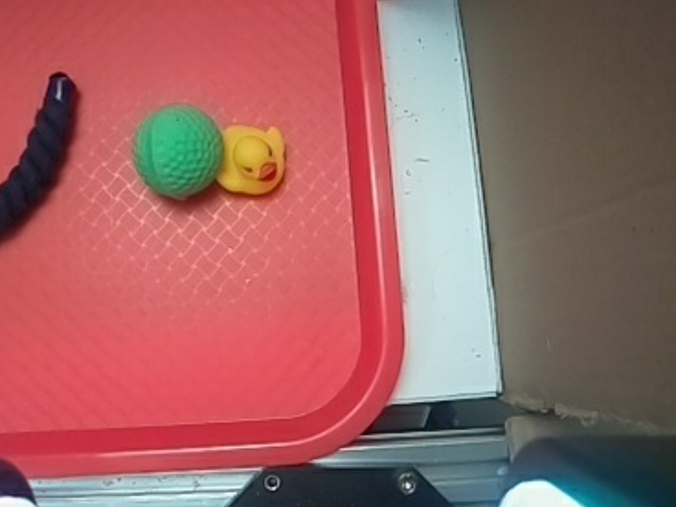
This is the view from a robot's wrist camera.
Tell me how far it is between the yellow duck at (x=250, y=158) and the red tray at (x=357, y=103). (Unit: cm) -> In the real scene, the yellow duck at (x=250, y=158) and the red tray at (x=357, y=103) are separated by 6.4 cm, point to point.
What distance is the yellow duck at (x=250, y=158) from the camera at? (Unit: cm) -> The camera is separated from the yellow duck at (x=250, y=158) by 26.8 cm.
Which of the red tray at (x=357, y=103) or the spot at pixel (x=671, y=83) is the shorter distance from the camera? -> Between the red tray at (x=357, y=103) and the spot at pixel (x=671, y=83), the one closer to the camera is the spot at pixel (x=671, y=83).
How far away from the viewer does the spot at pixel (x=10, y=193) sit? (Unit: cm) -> The estimated depth of the spot at pixel (x=10, y=193) from the camera is 26.5 cm.
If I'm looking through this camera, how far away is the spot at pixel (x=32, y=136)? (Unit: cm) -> The distance between the camera and the spot at pixel (x=32, y=136) comes out to 26.5 cm.
